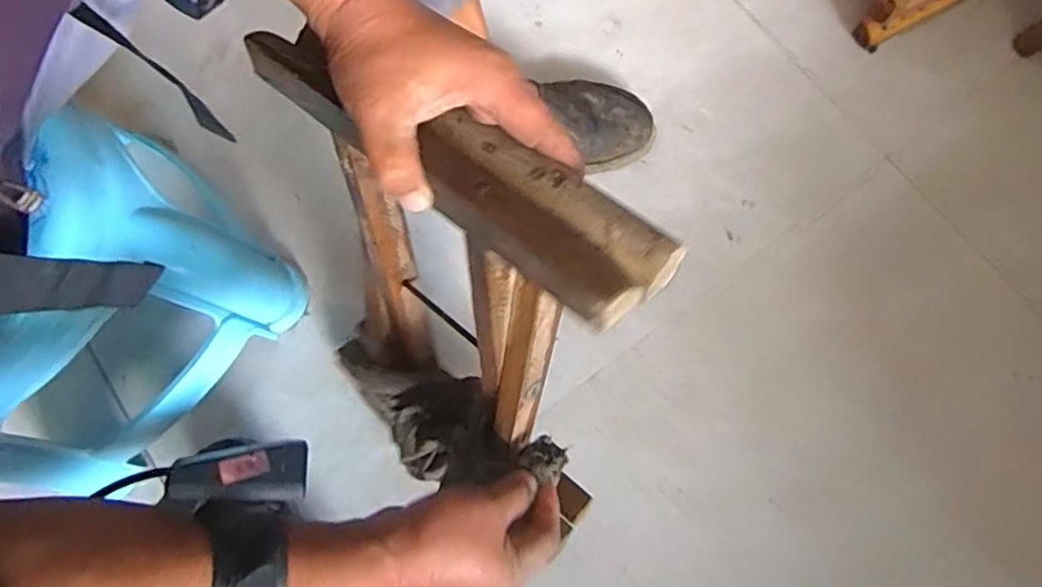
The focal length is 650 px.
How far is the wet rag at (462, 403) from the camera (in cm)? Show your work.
Edges: (349, 378), (566, 451)
Actual span ≈ 19.4 cm
Span in the image = √((566 − 349)² + (451 − 378)²) = 229 px
Depth = focal length × actual span ÷ span in the image = 650 × 19.4 ÷ 229 = 55.1 cm
